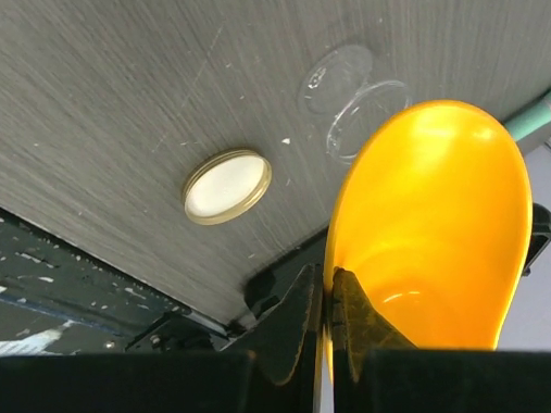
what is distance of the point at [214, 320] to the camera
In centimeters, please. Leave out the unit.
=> 65.6
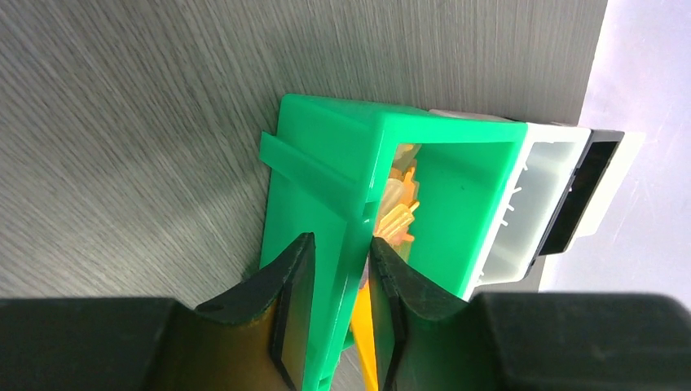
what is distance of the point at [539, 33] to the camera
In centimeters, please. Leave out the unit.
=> 31.5
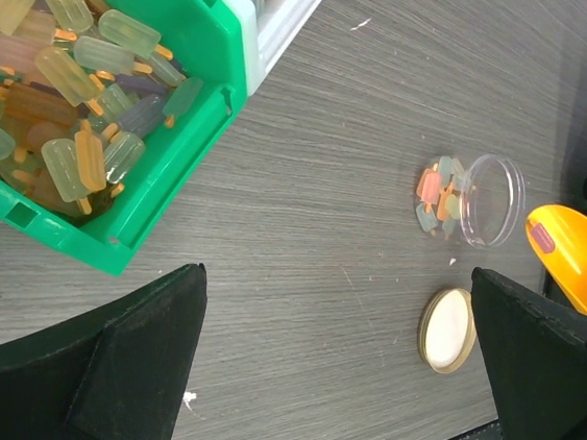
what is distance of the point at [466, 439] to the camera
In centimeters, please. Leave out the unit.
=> 48.4
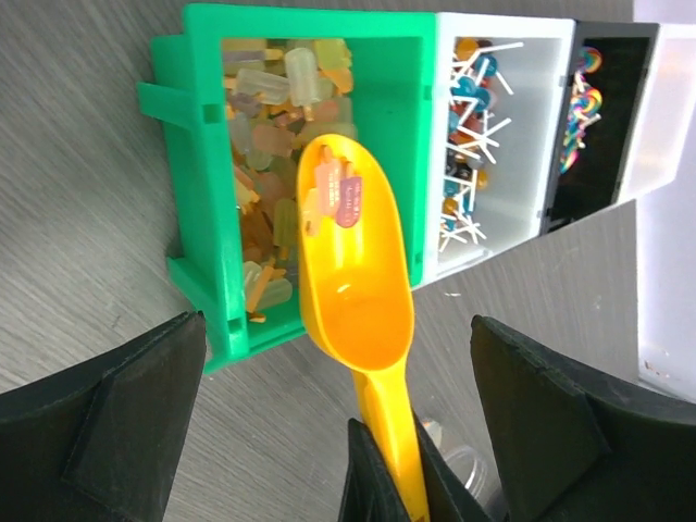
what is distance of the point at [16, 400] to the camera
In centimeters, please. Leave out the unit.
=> 7.5
